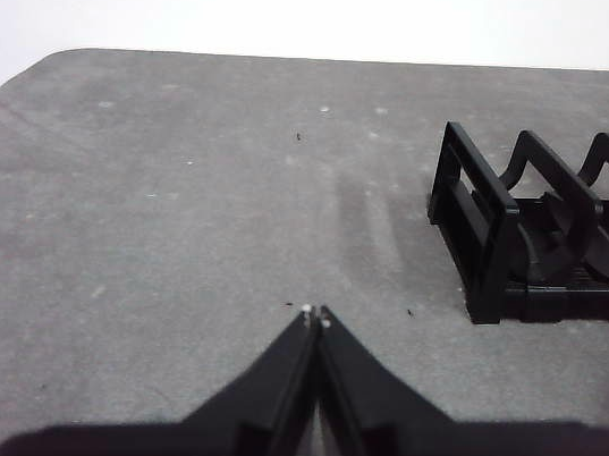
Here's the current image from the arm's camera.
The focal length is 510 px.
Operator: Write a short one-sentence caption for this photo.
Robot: A robot gripper faces a worn grey surface with a black rack at the right edge.
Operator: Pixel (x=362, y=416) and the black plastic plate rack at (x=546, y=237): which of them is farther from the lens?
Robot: The black plastic plate rack at (x=546, y=237)
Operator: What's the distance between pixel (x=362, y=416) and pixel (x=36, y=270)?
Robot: Around 0.303 m
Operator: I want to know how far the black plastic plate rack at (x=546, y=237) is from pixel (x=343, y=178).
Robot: Around 0.171 m
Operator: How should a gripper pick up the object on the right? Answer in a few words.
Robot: Grasp one of its upright bars
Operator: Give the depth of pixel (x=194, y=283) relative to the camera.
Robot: Around 0.322 m
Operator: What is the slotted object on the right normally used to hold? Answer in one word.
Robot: Dishes
